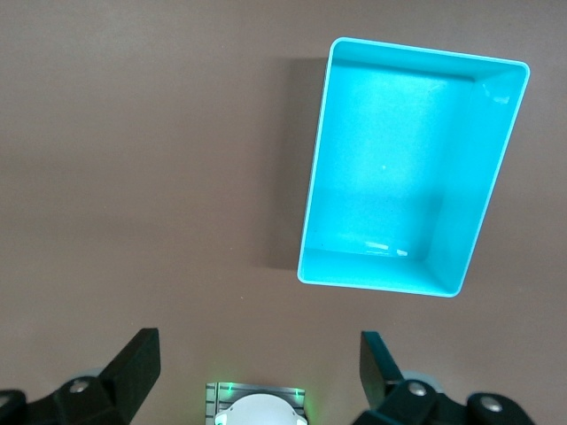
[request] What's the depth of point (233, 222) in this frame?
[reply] 566 mm
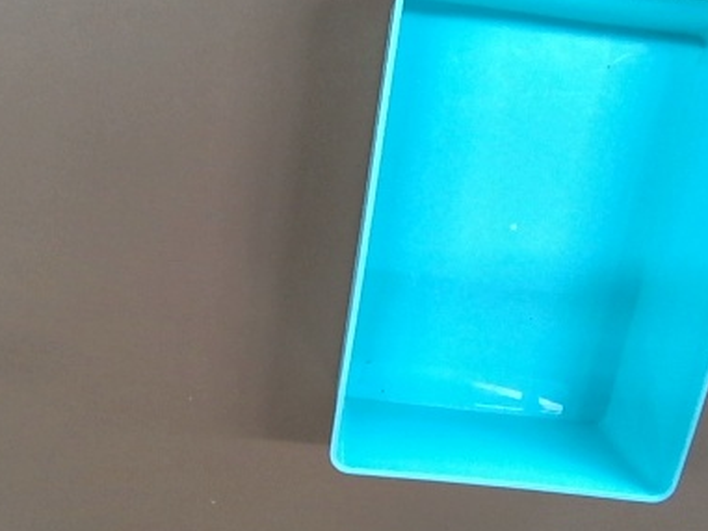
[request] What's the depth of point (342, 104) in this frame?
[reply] 517 mm
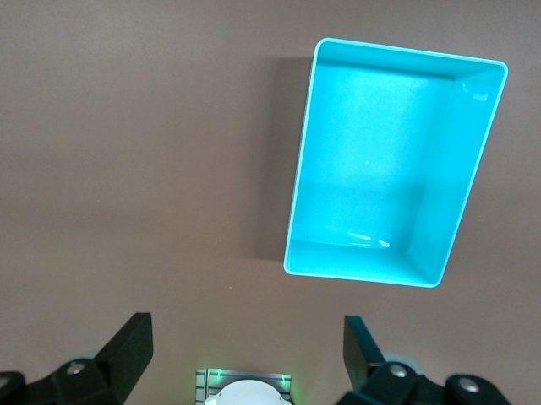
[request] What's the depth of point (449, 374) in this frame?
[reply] 674 mm
